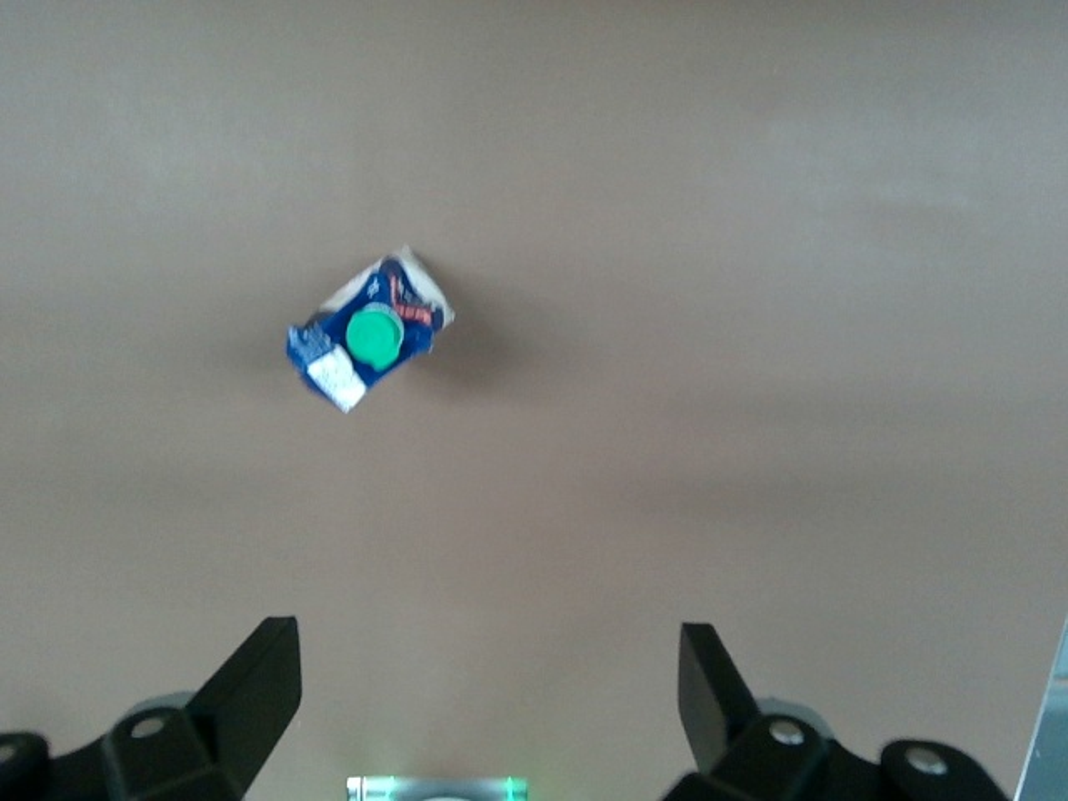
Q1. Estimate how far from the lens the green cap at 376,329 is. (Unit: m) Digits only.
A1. 0.389

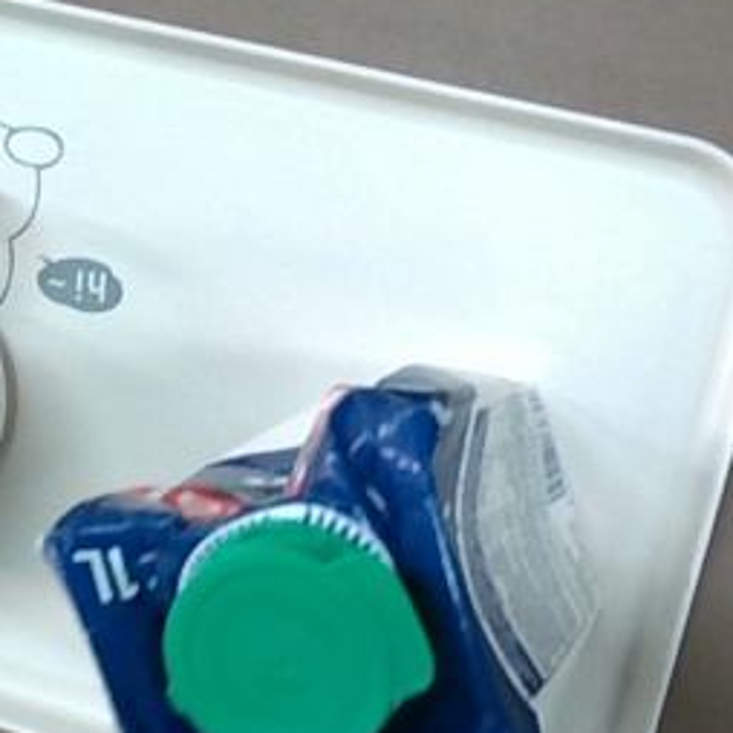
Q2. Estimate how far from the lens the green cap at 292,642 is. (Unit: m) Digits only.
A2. 0.140

